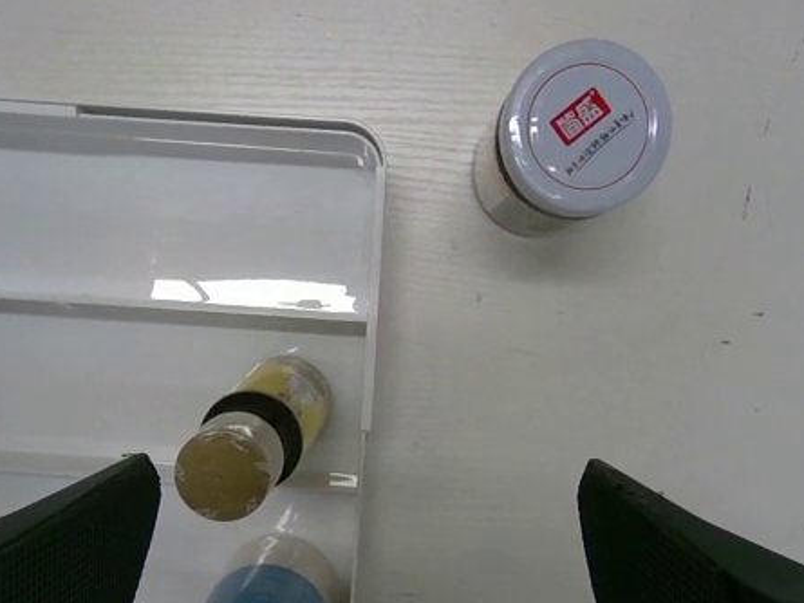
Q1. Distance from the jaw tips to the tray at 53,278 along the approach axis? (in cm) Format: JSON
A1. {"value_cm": 17.8}

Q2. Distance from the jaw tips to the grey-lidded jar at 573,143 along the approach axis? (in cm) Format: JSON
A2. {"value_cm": 14.9}

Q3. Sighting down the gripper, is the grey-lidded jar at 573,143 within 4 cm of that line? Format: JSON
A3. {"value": false}

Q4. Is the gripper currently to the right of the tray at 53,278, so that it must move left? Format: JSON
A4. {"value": true}

